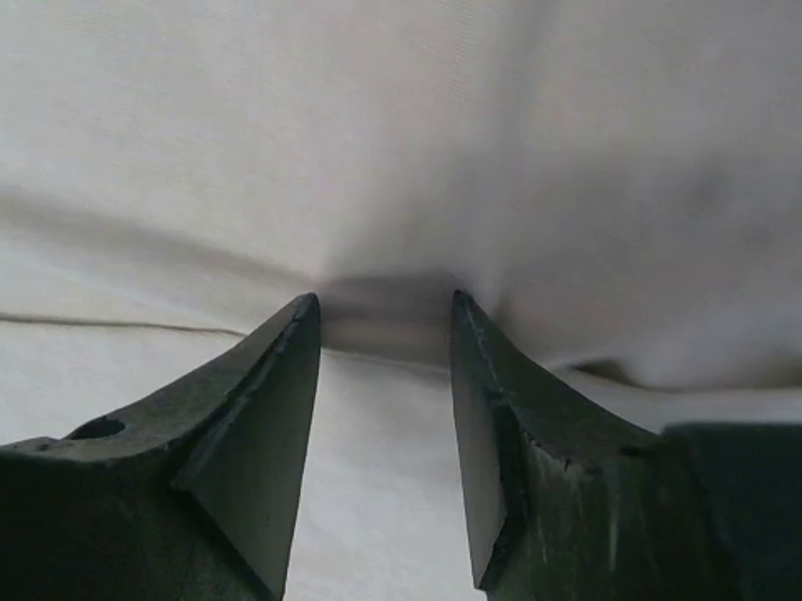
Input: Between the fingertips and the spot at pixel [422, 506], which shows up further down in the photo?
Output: The spot at pixel [422, 506]
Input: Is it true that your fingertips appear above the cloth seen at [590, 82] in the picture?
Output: No
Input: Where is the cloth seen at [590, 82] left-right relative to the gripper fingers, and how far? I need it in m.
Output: Right 0.040 meters
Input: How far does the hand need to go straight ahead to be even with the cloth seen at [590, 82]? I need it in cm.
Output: 2.0 centimeters
